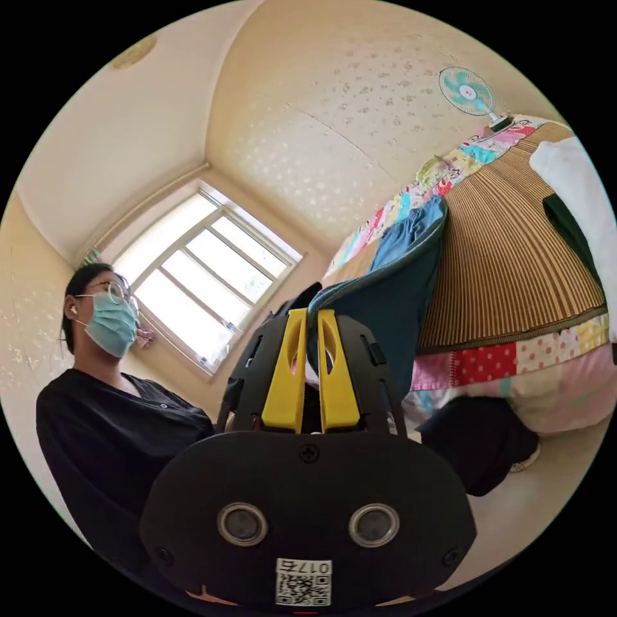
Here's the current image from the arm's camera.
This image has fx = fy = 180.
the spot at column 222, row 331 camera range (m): 2.23
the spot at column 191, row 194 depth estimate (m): 2.49
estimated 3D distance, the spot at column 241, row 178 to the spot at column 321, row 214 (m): 1.53
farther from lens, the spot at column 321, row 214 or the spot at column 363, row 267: spot at column 321, row 214
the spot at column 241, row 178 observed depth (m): 2.34
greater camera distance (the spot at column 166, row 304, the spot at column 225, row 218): spot at column 225, row 218
